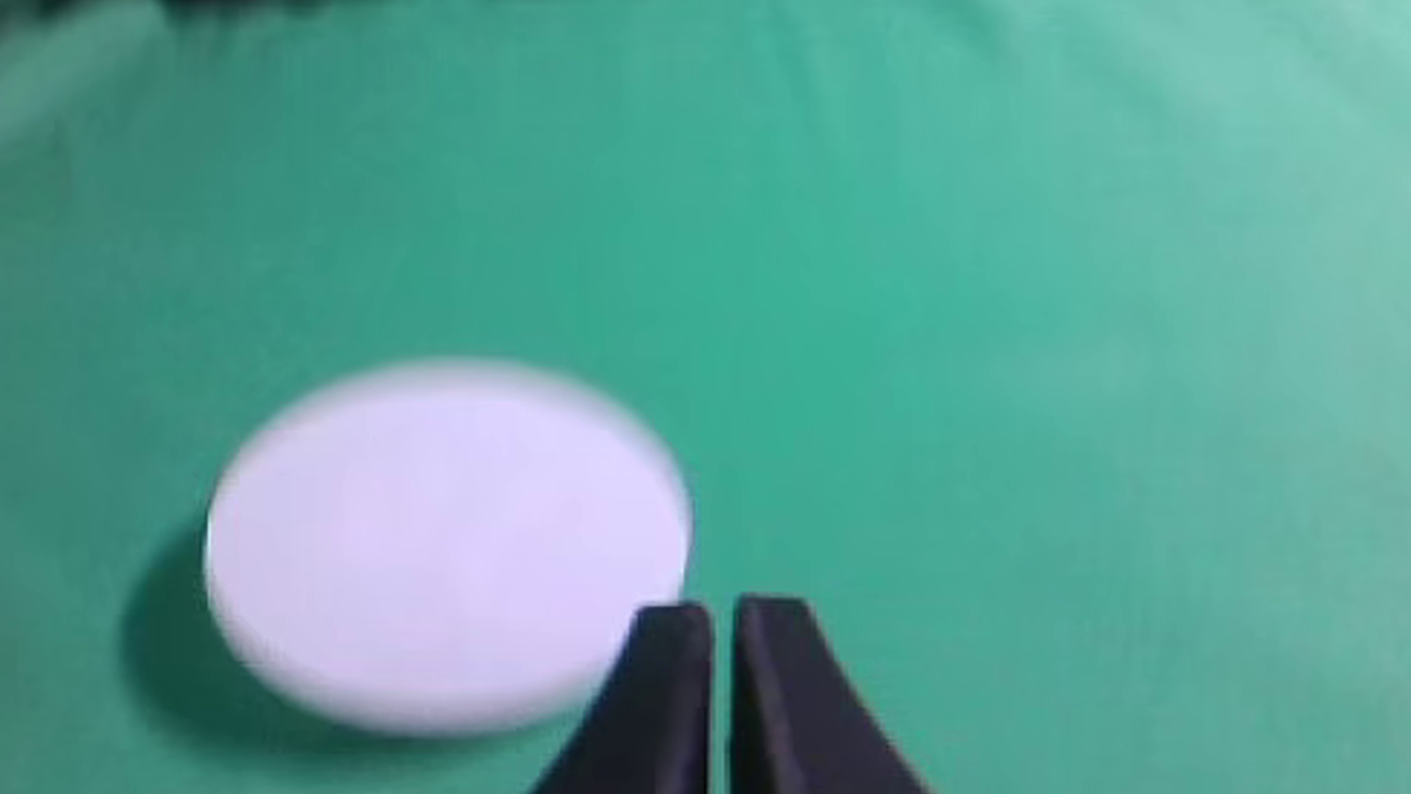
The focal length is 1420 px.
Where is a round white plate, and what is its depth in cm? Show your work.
Position in the image: (442, 541)
Edge pixels: (206, 547), (688, 547)
Size in the image = 688 − 206 = 482 px
Real size ≈ 11.7 cm
Distance = focal length × real size / size in the image = 1420 × 11.7 / 482 = 34.5 cm
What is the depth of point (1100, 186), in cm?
49.9
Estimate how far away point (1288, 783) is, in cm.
29.2
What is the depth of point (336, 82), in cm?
60.5
